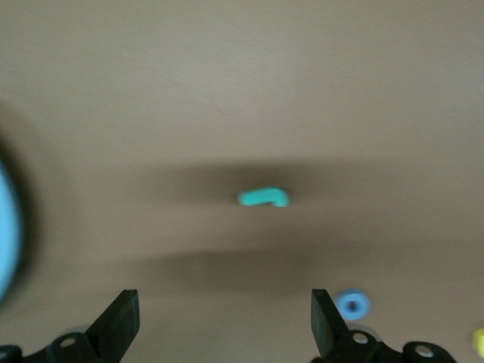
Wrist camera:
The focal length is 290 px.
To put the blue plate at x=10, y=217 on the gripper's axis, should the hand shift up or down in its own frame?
up
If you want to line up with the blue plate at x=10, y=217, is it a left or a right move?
left
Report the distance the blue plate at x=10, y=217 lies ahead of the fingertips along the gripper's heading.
4.0 centimeters
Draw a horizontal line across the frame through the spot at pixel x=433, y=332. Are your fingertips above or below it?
above
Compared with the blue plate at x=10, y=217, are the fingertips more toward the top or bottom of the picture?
bottom
